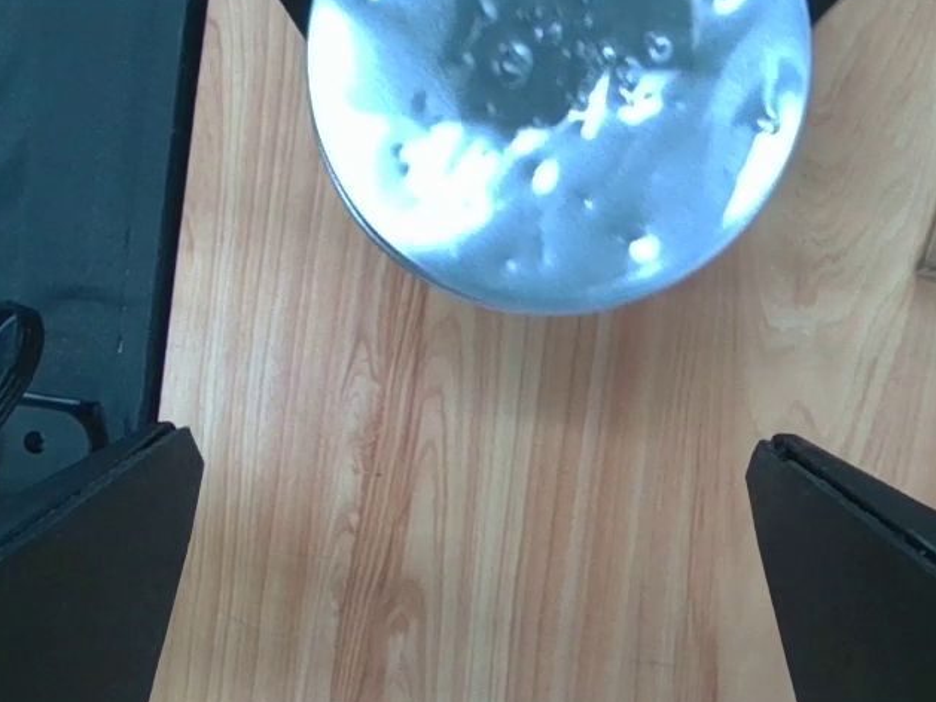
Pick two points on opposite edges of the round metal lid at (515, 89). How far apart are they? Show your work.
Real size ~ 8.3 cm
Opposite edges: (311, 102), (809, 72)
Size in the image = sqrt((809 - 311)**2 + (102 - 72)**2) = 499 px
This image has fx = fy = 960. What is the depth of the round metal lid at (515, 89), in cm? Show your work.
Depth = focal length * real size / size in the image = 960 * 8.3 / 499 = 16.0 cm
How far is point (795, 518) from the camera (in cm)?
12.8
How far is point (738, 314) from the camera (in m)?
0.265
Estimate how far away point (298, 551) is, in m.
0.271
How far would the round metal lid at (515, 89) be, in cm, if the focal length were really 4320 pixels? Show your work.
Depth = focal length * real size / size in the image = 4320 * 8.3 / 499 = 71.9 cm
